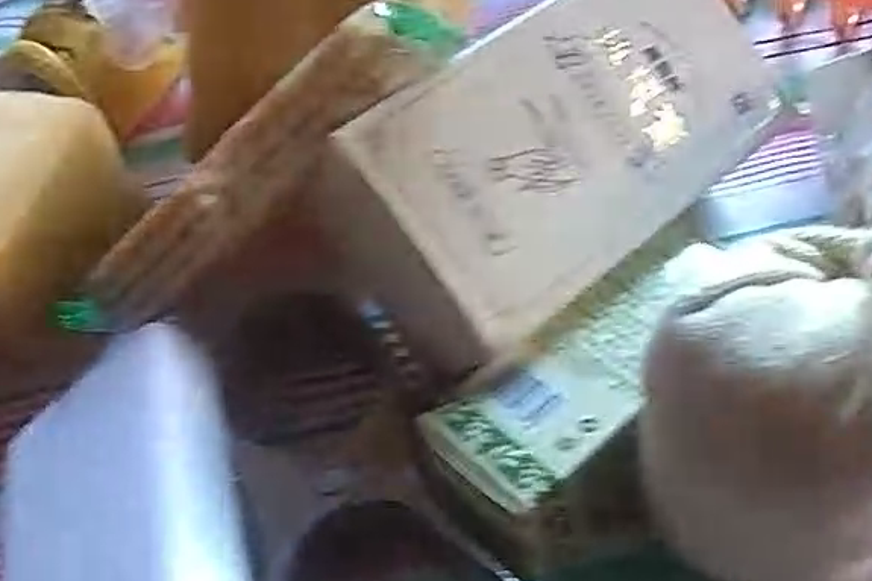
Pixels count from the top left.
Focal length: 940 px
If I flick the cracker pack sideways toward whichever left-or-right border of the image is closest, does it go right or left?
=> left
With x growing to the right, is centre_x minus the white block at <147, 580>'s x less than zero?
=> no
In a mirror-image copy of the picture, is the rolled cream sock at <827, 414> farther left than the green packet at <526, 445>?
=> yes
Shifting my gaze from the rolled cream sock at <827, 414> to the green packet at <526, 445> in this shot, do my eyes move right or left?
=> left
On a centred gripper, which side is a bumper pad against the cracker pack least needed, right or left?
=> right
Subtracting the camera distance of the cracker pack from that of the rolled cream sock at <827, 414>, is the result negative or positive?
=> negative
